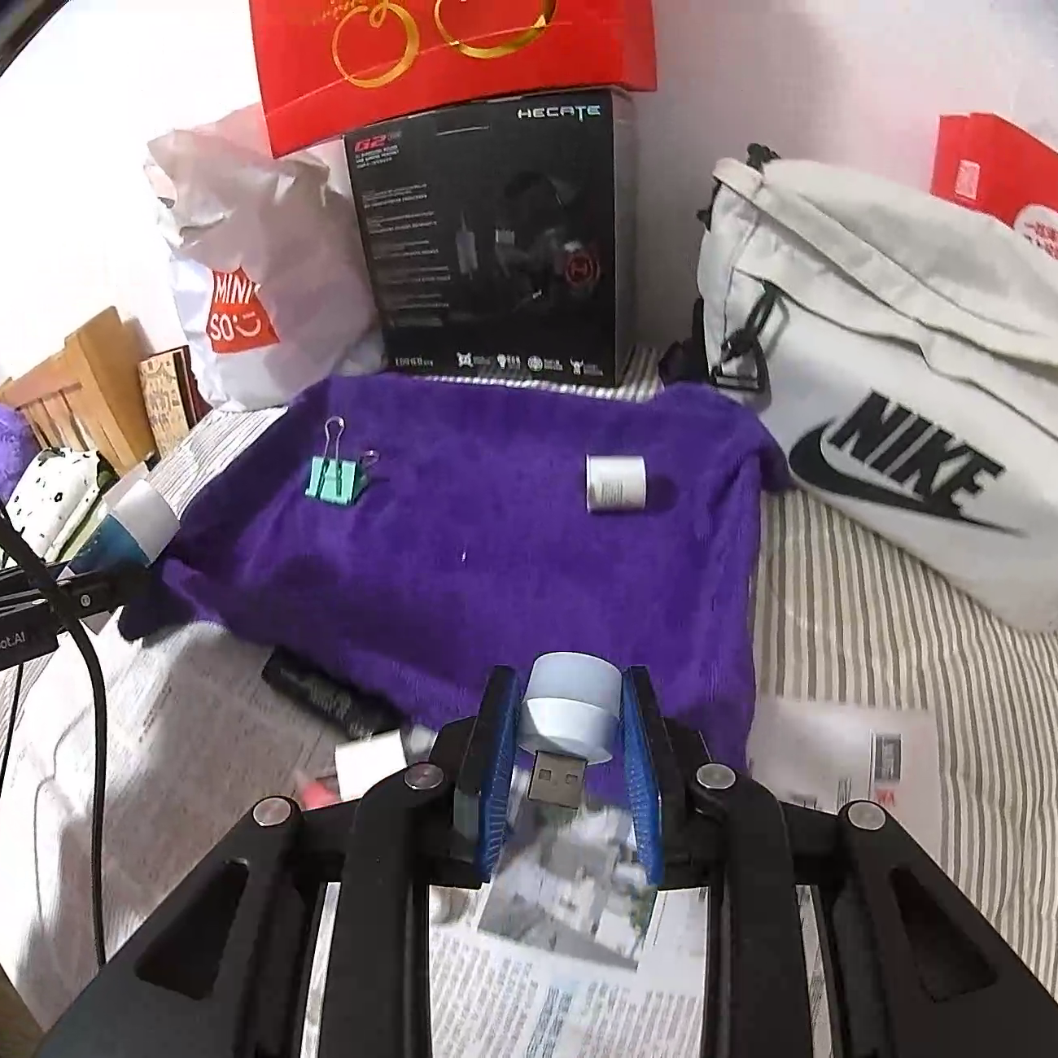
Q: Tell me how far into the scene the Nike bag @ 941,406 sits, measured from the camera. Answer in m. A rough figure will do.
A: 0.19 meters
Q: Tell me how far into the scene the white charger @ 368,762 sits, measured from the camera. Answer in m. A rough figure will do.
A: 0.17 meters
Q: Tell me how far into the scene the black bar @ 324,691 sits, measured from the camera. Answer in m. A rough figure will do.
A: 0.20 meters
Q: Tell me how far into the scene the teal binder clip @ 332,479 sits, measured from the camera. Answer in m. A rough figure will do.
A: 0.30 meters
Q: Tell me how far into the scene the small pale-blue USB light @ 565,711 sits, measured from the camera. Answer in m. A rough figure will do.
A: 0.10 meters
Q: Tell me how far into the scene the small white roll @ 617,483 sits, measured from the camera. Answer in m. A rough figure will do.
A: 0.26 meters
